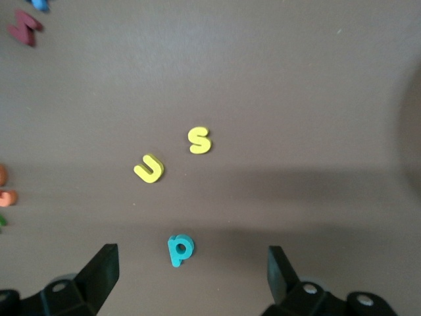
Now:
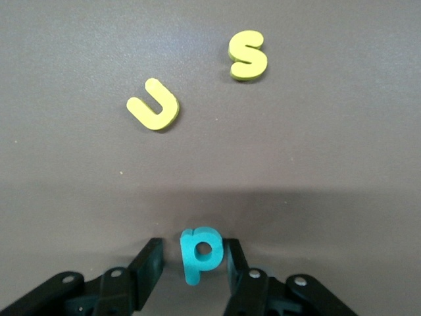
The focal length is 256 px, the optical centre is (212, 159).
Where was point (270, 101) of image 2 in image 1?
[215, 164]
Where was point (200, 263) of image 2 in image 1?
[179, 255]
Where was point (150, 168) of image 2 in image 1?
[149, 203]
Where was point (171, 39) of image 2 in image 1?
[156, 131]
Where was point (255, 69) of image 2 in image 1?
[204, 148]
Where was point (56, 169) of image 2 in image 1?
[98, 204]
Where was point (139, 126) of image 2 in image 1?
[141, 181]
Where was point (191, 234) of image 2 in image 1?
[174, 239]
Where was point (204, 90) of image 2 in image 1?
[176, 159]
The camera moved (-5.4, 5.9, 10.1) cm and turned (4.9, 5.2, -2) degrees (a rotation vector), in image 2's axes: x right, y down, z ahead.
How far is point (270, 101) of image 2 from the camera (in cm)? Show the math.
In image 1: (215, 164)
Lens distortion: small
Without the rotation = (215, 164) rotated by (-4.9, -5.2, 2) degrees = (191, 186)
Shift in y = 186 - 101 = 85 px
Pixels from centre = 186 - 159 = 27 px
Depth = (focal length × move down - pixels from centre × move ahead) / shift = (256 × 5.9 - 27 × 10.1) / 85 = (1510.4 - 272.7) / 85 = 1237.7 / 85 = 14.6 cm
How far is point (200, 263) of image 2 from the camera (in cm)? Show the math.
In image 1: (179, 255)
Lens distortion: small
Without the rotation = (179, 255) rotated by (-4.9, -5.2, 2) degrees = (149, 281)
Shift in x = 149 - 200 = -51 px
Pixels from centre = 149 - 212 = -63 px
Depth = (focal length × move right - pixels from centre × move ahead) / shift = (256 × (-5.4) - (-63) × 10.1) / (-51) = (-1382.4 - (-636.3)) / (-51) = -746.1 / (-51) = 14.6 cm
